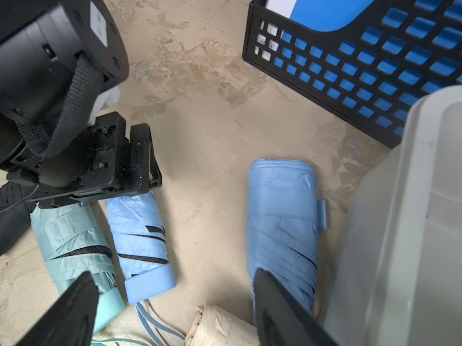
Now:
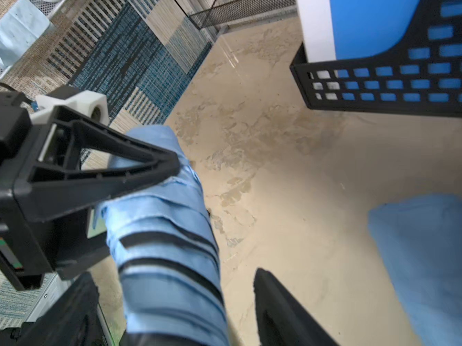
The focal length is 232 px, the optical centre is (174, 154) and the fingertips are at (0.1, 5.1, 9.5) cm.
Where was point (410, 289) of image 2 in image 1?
[257, 221]
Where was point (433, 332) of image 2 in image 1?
[259, 250]
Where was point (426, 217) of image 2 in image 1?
[289, 175]
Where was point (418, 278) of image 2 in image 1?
[266, 215]
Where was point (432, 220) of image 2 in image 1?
[292, 179]
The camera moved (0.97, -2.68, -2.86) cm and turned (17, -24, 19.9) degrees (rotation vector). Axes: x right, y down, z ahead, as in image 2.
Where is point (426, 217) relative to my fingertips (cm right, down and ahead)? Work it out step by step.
In image 1: (289, 175)
Lens distortion: small
With the camera's turn undone = (289, 175) rotated by (-17, 24, -19.9) degrees = (482, 188)
Parallax in x = 482 - 426 = 56 px
Pixels from centre = 482 - 174 = 308 px
Depth = (focal length * move right - pixels from centre * move ahead) / parallax = (232 * 0.97 - 308 * (-2.86)) / 56 = (225.04 - (-880.88)) / 56 = 1105.92 / 56 = 19.7 cm
Right of the camera ≈ 21.5 cm
Down from the camera ≈ 5.1 cm
Offset = (right, down, depth) - fingertips = (21.5, 5.1, 19.7) - (0.1, 5.1, 9.5) = (21.4, 0.0, 10.2) cm
Between the fingers? no
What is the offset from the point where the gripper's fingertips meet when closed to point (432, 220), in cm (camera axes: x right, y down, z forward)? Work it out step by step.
In image 1: (292, 179)
Lens distortion: small
With the camera's turn undone = (292, 179) rotated by (-17, 24, -19.9) degrees = (492, 192)
Parallax in x = 492 - 432 = 60 px
Pixels from centre = 492 - 174 = 318 px
Depth = (focal length * move right - pixels from centre * move ahead) / parallax = (232 * 0.97 - 318 * (-2.86)) / 60 = (225.04 - (-909.48)) / 60 = 1134.52 / 60 = 18.9 cm
Right of the camera ≈ 21.1 cm
Down from the camera ≈ 5.1 cm
Offset = (right, down, depth) - fingertips = (21.1, 5.1, 18.9) - (0.1, 5.1, 9.5) = (21.0, 0.0, 9.4) cm
Between the fingers? no
